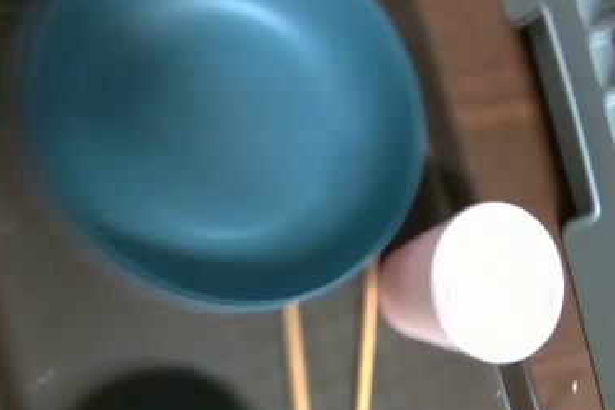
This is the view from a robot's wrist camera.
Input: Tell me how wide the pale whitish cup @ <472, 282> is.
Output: roughly 9 centimeters
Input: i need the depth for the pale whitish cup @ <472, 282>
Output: Around 26 centimeters.
